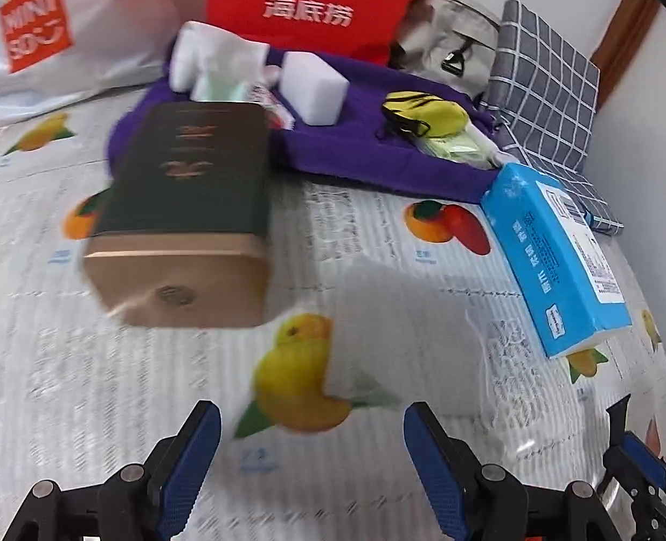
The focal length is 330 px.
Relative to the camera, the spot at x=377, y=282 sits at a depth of 206 mm.
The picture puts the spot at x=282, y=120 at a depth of 257 mm.
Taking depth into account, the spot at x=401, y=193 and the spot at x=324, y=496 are 223 mm apart.
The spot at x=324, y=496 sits 127 mm from the camera.
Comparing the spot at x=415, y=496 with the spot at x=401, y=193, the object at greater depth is the spot at x=401, y=193.
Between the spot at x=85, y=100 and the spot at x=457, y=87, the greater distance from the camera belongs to the spot at x=457, y=87.
